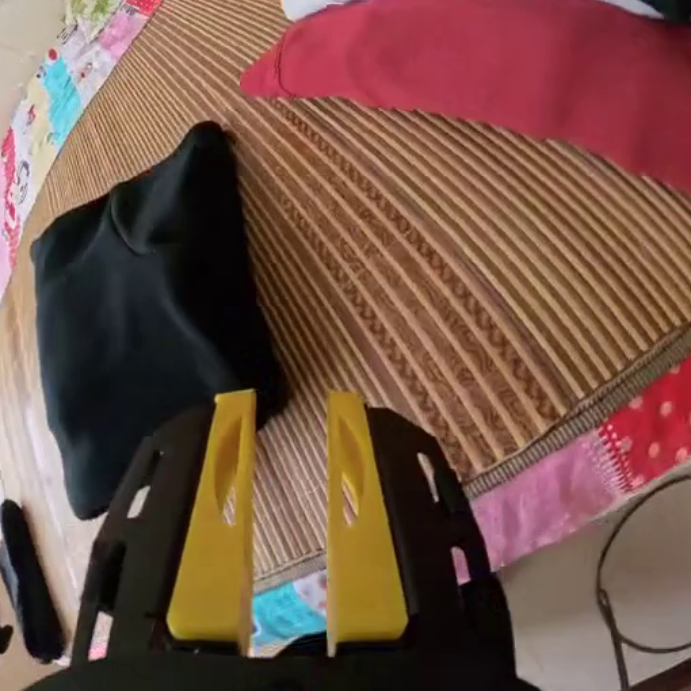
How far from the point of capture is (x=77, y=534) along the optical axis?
463 millimetres

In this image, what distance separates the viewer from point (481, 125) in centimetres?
22.0

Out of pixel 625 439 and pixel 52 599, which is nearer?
pixel 625 439

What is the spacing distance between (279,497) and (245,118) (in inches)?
13.24

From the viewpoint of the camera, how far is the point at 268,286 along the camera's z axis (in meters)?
0.285

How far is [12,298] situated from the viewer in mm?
664

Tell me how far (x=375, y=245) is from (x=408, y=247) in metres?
0.022

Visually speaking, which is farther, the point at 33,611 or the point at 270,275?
the point at 33,611

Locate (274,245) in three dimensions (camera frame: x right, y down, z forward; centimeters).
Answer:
(-5.3, -7.7, 28.7)

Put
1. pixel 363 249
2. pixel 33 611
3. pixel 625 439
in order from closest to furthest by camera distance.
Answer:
pixel 625 439
pixel 363 249
pixel 33 611

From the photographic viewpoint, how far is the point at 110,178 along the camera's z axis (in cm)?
44.8

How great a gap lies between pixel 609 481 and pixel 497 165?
190mm

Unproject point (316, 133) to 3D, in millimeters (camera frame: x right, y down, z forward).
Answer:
(-18, -168, 281)

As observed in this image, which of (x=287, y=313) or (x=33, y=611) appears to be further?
(x=33, y=611)

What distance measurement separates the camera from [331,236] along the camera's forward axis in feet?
0.860

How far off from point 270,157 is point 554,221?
222mm

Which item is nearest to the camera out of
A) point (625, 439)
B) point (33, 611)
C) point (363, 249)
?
point (625, 439)

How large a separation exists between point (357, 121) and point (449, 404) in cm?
21.2

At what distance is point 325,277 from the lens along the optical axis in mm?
261

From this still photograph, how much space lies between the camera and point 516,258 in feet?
0.671

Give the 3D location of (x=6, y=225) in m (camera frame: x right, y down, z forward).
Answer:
(-0.918, -0.383, 0.770)

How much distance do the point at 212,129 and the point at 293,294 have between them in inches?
7.67

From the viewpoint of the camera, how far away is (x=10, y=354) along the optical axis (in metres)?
0.656
